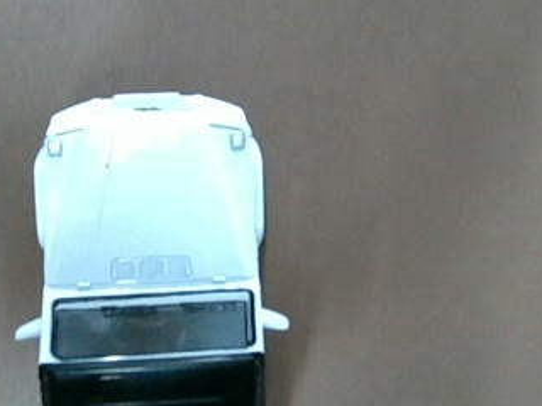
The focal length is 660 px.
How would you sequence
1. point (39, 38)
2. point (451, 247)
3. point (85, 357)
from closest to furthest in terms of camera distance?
point (85, 357) → point (39, 38) → point (451, 247)

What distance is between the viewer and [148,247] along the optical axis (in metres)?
0.13

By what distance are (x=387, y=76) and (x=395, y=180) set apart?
2.7cm

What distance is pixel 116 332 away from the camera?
0.13 m

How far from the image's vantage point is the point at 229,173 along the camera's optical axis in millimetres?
137

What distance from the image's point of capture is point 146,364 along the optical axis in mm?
124

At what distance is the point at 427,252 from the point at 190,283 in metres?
0.07

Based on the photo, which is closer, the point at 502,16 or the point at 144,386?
the point at 144,386

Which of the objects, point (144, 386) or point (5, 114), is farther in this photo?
point (5, 114)

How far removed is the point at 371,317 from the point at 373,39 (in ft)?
0.24

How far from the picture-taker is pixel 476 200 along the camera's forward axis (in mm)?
179

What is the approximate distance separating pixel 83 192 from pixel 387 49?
3.38 inches

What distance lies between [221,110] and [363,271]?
6.3cm

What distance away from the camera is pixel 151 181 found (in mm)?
133

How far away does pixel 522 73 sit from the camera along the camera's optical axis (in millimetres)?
176

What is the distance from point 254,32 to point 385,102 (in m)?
0.04

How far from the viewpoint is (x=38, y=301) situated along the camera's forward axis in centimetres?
16.3

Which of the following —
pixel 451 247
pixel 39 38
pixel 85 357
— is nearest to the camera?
pixel 85 357

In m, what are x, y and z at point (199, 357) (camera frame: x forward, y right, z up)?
(0.126, -0.014, -0.030)

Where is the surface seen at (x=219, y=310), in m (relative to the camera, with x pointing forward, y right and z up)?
(0.132, -0.011, -0.022)

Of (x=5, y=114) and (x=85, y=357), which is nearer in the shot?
(x=85, y=357)

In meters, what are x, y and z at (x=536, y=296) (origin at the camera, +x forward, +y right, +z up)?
(0.185, 0.071, -0.025)

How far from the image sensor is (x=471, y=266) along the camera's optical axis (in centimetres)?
18.1
